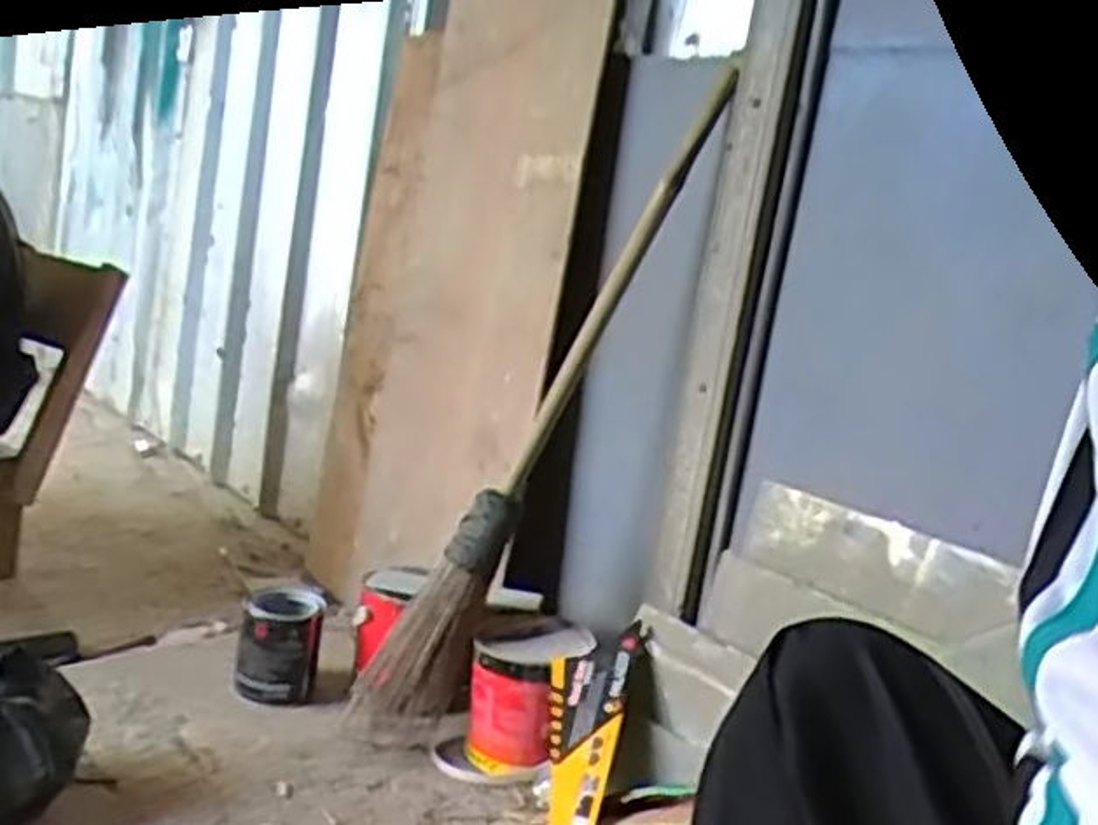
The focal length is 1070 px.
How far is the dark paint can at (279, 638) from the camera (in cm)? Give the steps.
Opposite edges: (279, 586), (279, 705)
Real span ~ 16.2 cm
Span in pixels = 705 - 586 = 119 px
Depth = focal length * real span / span in pixels = 1070 * 16.2 / 119 = 145.7 cm
